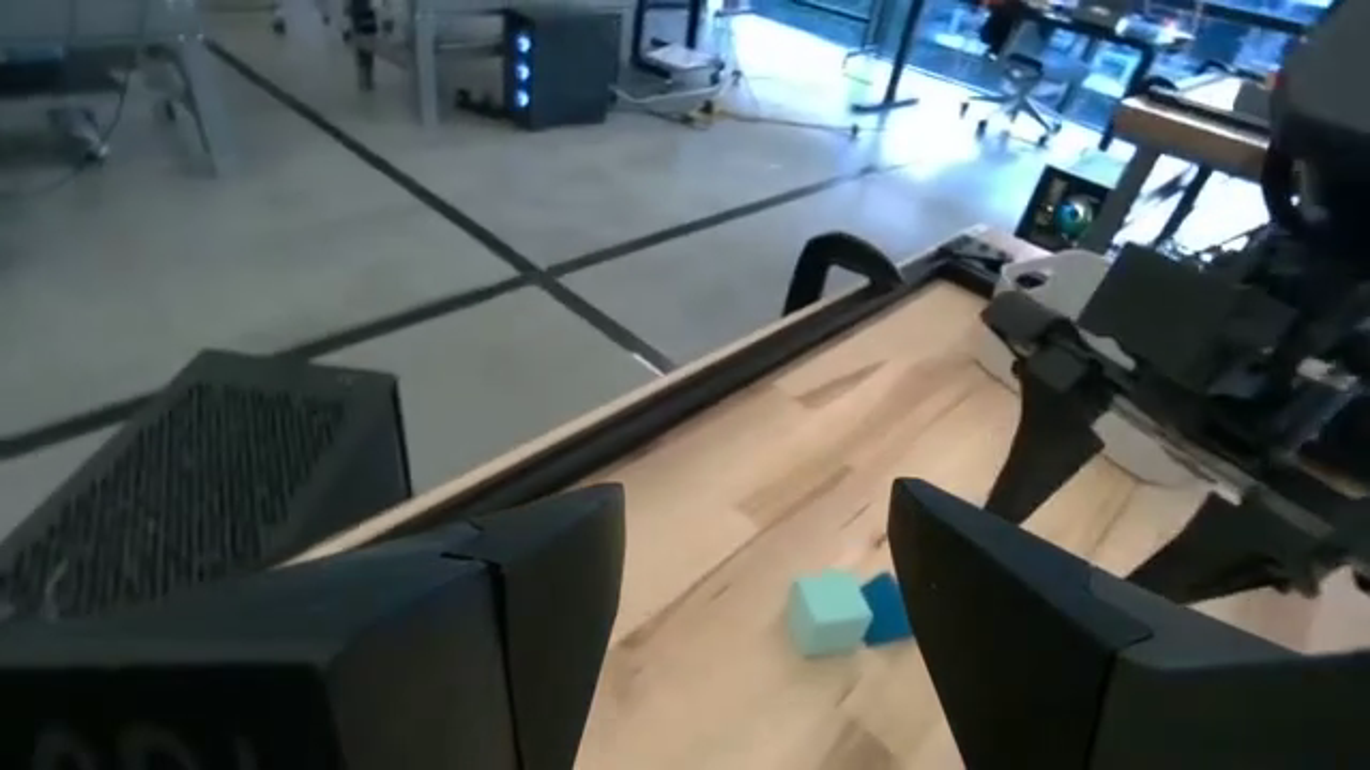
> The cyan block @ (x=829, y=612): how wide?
40 millimetres
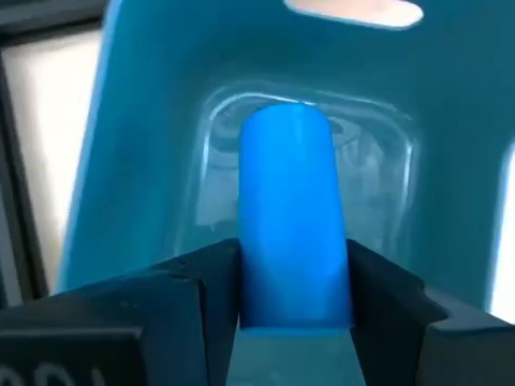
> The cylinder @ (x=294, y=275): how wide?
29 millimetres
